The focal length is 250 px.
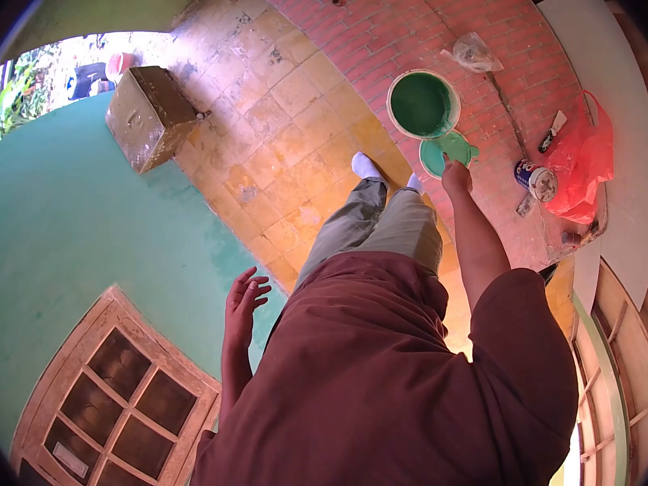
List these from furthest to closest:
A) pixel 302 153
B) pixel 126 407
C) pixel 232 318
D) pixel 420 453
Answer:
1. pixel 302 153
2. pixel 126 407
3. pixel 232 318
4. pixel 420 453

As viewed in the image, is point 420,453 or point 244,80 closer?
point 420,453

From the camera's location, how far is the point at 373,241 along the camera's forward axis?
565mm

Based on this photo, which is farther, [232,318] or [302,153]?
[302,153]

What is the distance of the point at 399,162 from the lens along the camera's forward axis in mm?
1113

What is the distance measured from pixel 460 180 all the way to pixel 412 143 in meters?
0.271

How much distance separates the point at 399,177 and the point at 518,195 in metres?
0.589

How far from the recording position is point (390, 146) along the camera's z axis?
1083mm

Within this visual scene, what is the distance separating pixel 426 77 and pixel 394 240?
80.7 cm

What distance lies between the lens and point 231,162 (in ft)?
4.468

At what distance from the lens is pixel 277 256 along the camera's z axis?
1618mm

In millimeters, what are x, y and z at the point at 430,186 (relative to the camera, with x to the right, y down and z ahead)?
(359, -195, 775)

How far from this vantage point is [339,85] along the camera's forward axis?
99.4 centimetres

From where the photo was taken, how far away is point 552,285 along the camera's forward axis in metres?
1.085

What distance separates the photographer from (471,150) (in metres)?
0.674

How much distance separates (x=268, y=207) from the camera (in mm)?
1448

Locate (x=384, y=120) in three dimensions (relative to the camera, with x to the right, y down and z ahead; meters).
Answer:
(0.187, -0.384, 0.693)

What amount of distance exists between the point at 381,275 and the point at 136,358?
1134mm

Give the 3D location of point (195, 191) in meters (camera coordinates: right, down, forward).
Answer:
(-0.851, -0.346, 1.466)

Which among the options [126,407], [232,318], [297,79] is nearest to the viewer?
[232,318]

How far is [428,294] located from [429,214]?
0.292 meters

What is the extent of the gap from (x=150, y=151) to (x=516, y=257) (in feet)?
6.058
